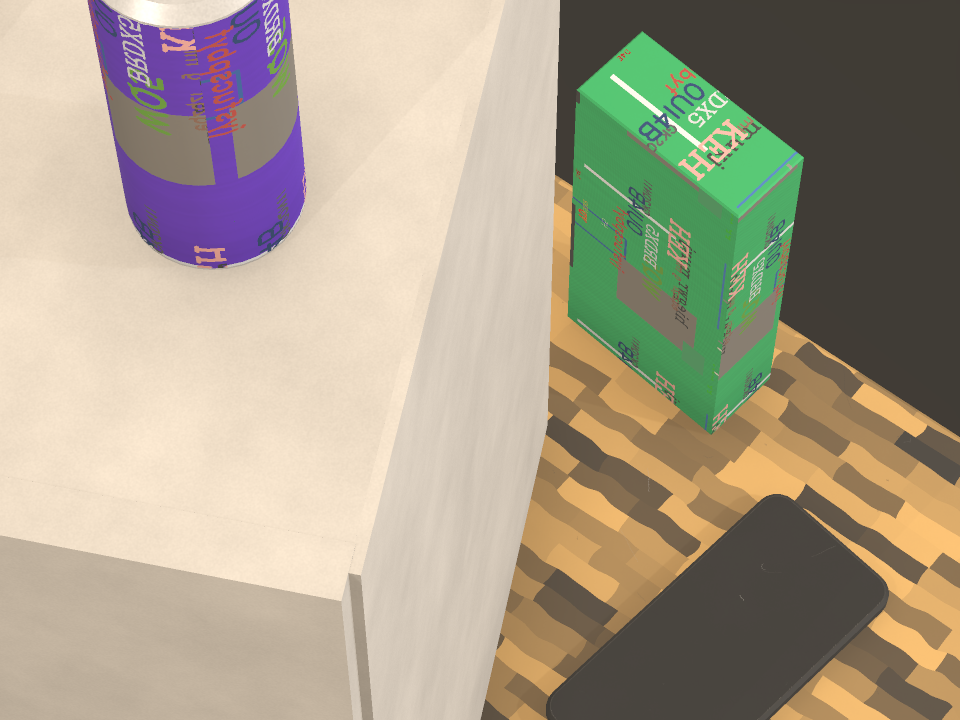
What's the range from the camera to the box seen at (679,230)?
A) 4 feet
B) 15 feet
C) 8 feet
A)
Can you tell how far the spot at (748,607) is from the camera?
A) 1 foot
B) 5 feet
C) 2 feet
B)
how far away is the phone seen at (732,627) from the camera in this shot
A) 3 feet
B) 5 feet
B)
